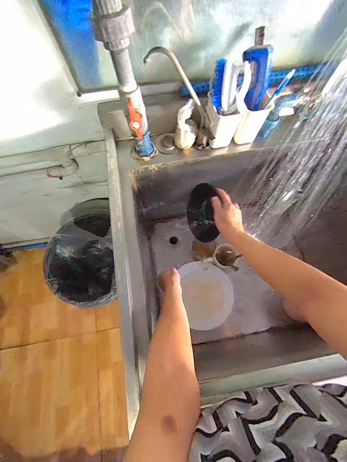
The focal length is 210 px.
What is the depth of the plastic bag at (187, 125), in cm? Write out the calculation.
Edge pixels: (190, 99), (183, 151)
Actual size ≈ 12.9 cm
Size in pixels = √((190 − 183)² + (151 − 99)²) = 52 px
Distance = focal length × actual size / size in pixels = 210 × 12.9 / 52 = 52.1 cm
